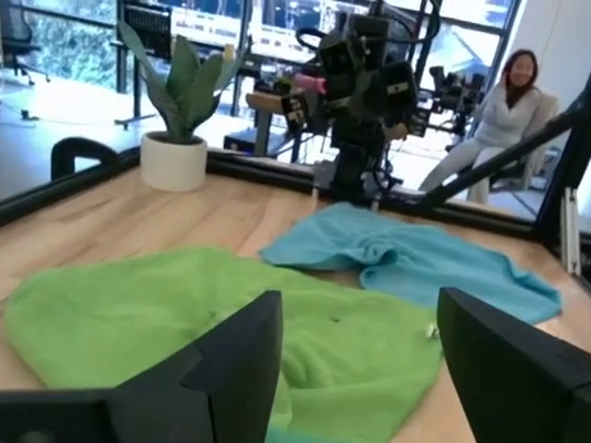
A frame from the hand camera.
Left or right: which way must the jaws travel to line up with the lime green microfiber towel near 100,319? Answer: Left.
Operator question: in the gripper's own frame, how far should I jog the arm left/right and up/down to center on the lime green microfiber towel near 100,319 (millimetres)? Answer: 191 millimetres left, then 125 millimetres down.
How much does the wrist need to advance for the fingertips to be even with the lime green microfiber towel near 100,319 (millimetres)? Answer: 198 millimetres.
